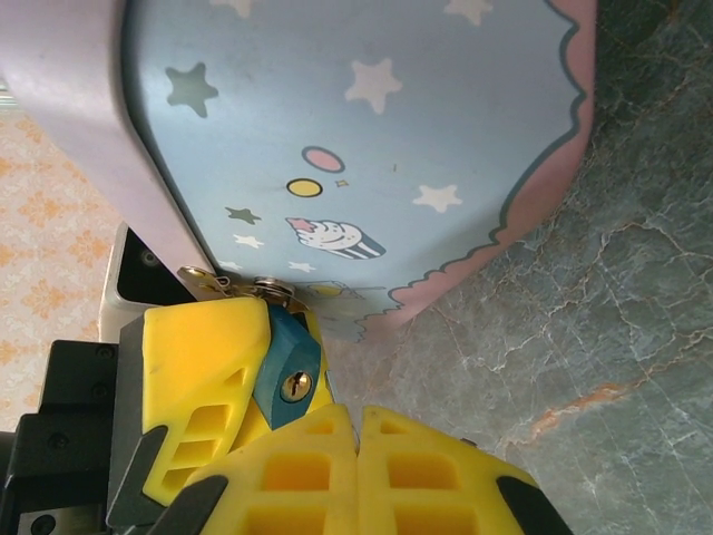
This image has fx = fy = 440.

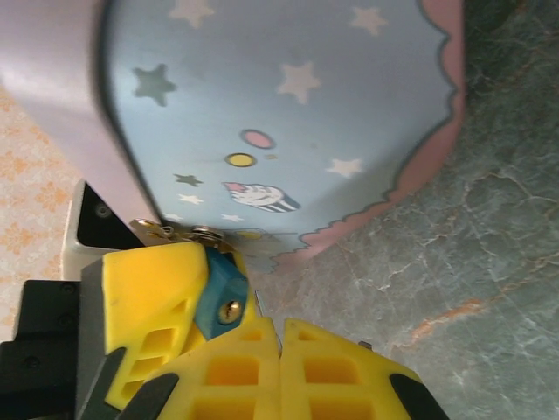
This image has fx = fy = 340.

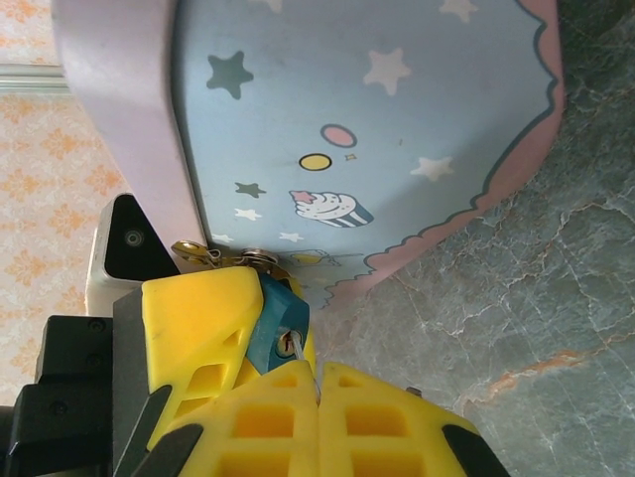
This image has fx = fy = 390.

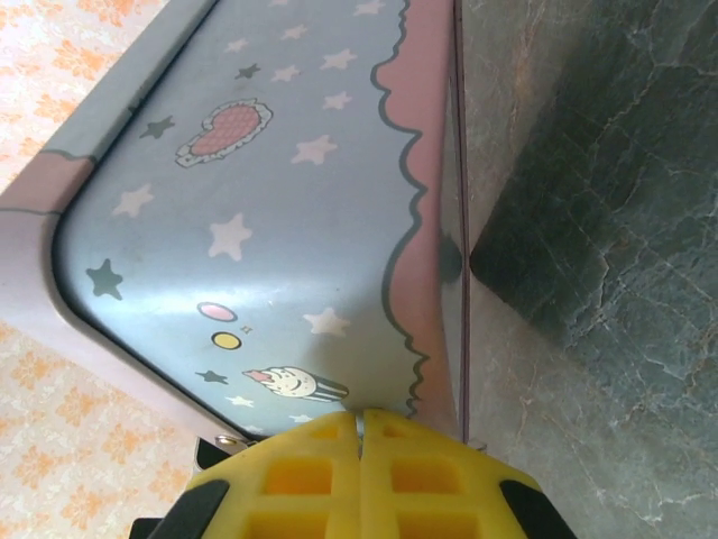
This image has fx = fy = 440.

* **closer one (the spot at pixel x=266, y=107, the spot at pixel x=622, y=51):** The spot at pixel x=266, y=107.
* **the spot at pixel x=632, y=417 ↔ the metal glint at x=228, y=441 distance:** 12.8 cm.
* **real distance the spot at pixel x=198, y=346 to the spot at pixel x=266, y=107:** 4.0 cm.
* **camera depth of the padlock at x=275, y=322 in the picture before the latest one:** 10.9 cm.
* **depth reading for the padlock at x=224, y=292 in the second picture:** 10.8 cm.
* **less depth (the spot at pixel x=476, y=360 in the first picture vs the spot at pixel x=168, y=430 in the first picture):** The spot at pixel x=168, y=430 in the first picture.
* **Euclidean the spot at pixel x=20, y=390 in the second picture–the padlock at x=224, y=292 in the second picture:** 9.1 cm.
